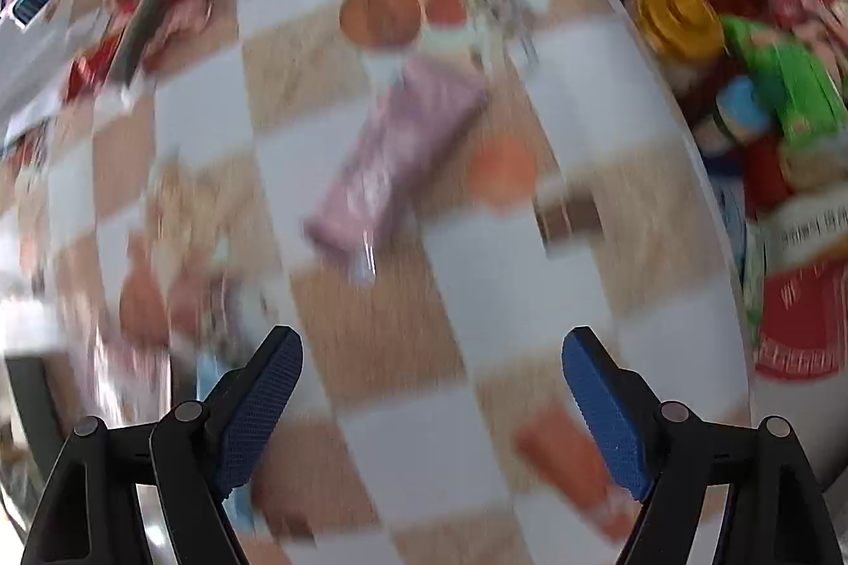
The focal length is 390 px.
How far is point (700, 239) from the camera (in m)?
0.15
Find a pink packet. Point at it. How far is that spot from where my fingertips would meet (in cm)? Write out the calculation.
Where the fingertips would meet: pixel (434, 333), depth ≈ 12.9 cm
Pink packet: pixel (411, 124), depth ≈ 16.5 cm
Ahead = object depth − fingertip depth = 16.5 − 12.9 = 3.6 cm
Right of the fingertips ≈ -1.0 cm
Down from the fingertips ≈ -8.0 cm
Straight-line distance = √(ahead² + right² + down²) = √(3.6² + (-1.0)² + (-8.0)²) = 8.8 cm
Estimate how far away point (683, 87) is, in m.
0.30
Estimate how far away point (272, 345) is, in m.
0.10
